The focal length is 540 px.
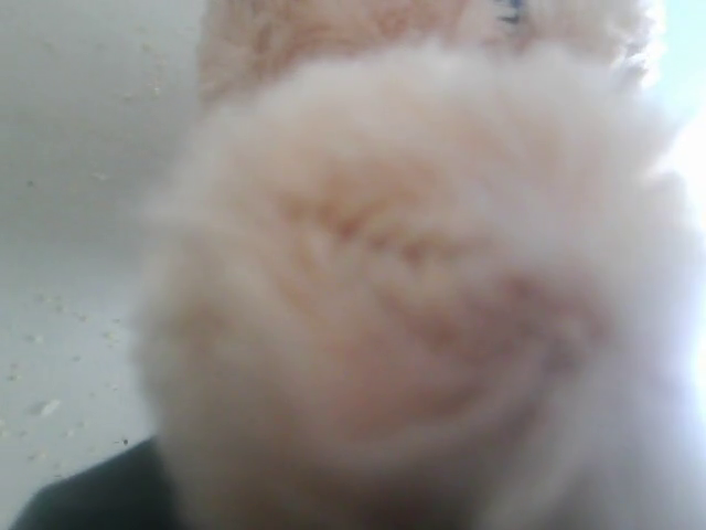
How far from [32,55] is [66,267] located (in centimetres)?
6.4

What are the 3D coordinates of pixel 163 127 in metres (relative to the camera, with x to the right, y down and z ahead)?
(-0.070, -0.042, 0.206)

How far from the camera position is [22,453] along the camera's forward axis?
161 millimetres

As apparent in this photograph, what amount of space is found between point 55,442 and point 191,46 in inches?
5.90

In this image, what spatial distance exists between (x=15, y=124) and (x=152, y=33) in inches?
2.56

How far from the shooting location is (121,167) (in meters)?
0.189

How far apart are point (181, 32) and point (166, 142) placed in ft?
0.145

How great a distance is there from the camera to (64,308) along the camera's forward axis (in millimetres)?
172

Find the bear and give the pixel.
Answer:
[408, 287]

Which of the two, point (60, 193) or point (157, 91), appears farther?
point (157, 91)

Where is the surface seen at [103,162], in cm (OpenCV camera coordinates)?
(-8.2, -2.6, 18.2)

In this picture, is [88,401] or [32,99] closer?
[32,99]

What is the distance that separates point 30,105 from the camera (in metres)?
0.160

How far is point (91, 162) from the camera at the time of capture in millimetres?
178

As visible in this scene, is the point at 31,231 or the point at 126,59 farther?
the point at 126,59

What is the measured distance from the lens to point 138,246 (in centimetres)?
19.7

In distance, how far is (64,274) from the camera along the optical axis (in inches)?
6.74

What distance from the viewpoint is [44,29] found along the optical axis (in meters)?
0.163
